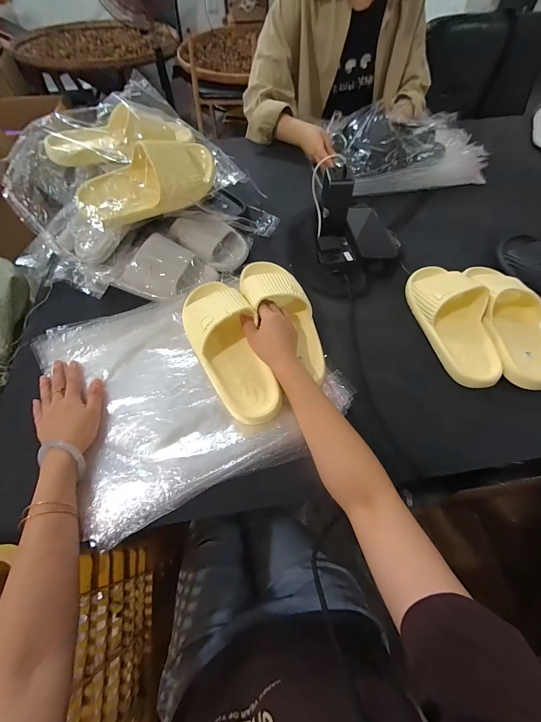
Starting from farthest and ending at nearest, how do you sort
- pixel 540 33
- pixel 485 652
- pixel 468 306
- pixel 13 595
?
pixel 540 33 > pixel 468 306 > pixel 13 595 > pixel 485 652

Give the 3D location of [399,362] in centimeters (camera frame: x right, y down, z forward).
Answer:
(21.6, 0.2, 47.8)

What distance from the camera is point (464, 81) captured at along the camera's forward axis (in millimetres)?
1062

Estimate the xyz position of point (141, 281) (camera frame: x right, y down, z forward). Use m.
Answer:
(-0.242, -0.149, 0.537)

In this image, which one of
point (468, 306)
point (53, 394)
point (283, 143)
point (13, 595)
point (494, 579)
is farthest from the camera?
point (283, 143)

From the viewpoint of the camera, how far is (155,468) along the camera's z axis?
37.3cm

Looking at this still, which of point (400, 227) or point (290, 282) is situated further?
point (400, 227)

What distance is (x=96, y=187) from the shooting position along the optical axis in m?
0.487

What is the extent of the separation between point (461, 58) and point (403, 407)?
1.393 m

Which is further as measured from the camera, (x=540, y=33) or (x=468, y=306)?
(x=540, y=33)

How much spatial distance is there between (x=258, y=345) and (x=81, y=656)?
513 mm

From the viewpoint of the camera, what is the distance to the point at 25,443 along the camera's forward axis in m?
0.448

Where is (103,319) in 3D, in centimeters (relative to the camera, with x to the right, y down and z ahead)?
(-29.0, -7.2, 49.7)

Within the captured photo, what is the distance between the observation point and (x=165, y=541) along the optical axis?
782 mm

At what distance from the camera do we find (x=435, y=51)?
1.084 meters

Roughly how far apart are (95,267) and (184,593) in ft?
2.195

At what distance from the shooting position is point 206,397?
0.436 m

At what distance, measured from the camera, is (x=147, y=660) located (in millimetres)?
596

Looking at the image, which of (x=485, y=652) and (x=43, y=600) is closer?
(x=485, y=652)

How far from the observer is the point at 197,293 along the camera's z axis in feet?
1.656

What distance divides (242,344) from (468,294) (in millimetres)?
387

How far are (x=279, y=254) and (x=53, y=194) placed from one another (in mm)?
419

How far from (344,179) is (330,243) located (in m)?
0.113
